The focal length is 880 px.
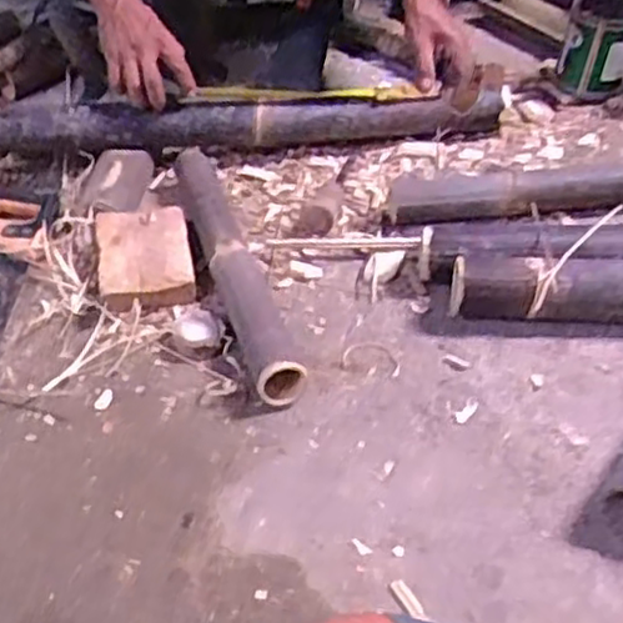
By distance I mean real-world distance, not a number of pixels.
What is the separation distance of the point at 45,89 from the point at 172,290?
615 millimetres

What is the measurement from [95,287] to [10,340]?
121mm

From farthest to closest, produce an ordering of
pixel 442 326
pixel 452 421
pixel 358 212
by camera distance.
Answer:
pixel 358 212 → pixel 442 326 → pixel 452 421

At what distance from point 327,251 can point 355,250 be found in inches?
1.35

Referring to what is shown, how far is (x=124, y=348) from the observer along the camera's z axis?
1.00 m

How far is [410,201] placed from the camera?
3.880ft

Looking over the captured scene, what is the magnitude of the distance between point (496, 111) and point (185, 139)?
466 mm

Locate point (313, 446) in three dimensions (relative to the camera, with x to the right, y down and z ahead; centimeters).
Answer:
(0.2, 13.7, 88.4)

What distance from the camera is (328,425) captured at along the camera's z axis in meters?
0.91

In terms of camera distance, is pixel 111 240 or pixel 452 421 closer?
pixel 452 421

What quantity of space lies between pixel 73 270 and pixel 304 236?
29.9 cm

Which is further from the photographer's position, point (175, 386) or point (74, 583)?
point (175, 386)

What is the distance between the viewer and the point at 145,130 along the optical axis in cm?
124.7

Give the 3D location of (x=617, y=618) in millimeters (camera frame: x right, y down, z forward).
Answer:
(246, 250, 728)

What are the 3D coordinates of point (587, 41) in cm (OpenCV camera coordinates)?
(41.7, -41.0, 144.0)

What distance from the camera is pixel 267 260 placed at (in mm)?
1114

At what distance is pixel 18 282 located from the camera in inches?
42.60

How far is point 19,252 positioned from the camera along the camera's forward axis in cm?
111.2

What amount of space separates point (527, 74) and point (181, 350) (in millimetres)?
813

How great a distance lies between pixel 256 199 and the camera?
4.032 ft

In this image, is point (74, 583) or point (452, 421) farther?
point (452, 421)

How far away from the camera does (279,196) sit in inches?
48.78

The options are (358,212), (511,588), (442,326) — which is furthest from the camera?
(358,212)
